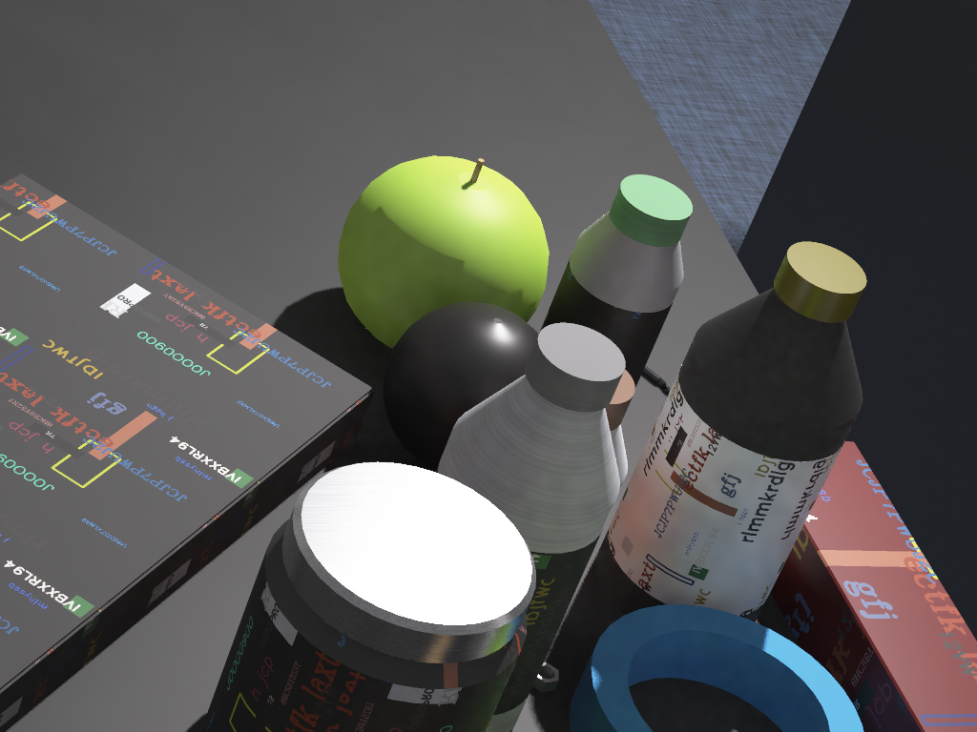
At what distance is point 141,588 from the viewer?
1.013m

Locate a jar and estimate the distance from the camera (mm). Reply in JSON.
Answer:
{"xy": [380, 610], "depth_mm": 834}

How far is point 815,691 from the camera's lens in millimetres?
1078

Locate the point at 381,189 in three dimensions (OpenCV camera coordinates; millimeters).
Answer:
(-42, -69, 1177)

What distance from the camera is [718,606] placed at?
1.105 metres

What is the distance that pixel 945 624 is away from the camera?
1115mm

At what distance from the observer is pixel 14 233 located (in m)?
1.141

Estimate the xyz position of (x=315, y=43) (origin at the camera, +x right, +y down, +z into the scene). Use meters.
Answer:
(-0.080, -0.149, 1.381)

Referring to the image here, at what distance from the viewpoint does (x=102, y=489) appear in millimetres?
1037

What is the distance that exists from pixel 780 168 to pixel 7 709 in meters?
1.110

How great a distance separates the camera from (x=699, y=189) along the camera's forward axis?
2.935 meters

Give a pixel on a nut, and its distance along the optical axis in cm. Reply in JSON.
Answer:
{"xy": [549, 680], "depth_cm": 106.6}

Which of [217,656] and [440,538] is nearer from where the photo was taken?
[440,538]

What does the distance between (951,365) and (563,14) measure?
1.400 ft

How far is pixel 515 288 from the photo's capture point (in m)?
1.170

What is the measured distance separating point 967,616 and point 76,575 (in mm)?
870

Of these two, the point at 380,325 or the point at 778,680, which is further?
the point at 380,325

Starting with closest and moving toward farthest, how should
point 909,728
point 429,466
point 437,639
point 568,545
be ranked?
point 437,639
point 568,545
point 909,728
point 429,466

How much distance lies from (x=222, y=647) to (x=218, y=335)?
0.146 m
